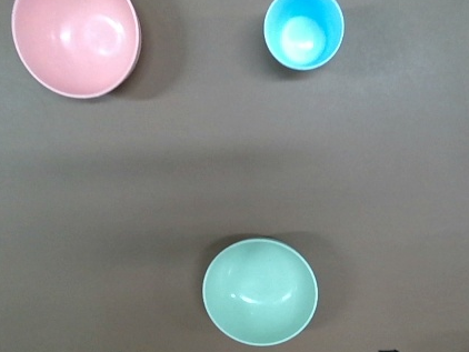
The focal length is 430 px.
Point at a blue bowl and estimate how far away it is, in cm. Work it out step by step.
Position in the image: (303, 26)
Edges: (263, 27), (343, 27)
Apparent size = 343 - 263 = 80 px
Physical size ~ 8.3 cm
Depth = focal length * physical size / apparent size = 430 * 8.3 / 80 = 44.6 cm
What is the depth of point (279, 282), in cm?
55.0
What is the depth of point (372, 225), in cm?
53.3
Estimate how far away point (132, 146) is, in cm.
52.4
